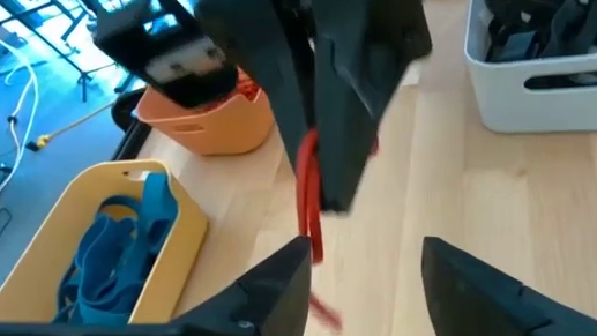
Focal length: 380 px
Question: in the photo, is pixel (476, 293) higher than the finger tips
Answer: No.

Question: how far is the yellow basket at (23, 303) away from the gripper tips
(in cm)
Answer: About 37.9 centimeters.

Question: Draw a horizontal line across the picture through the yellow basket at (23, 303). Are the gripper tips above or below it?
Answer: The gripper tips appear above the yellow basket at (23, 303) in the picture.

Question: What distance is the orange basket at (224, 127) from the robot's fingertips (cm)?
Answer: About 31.3 centimeters straight-line.

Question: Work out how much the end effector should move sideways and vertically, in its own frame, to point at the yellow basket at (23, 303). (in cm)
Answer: You'd move 29.2 centimeters left and 15.5 centimeters down.

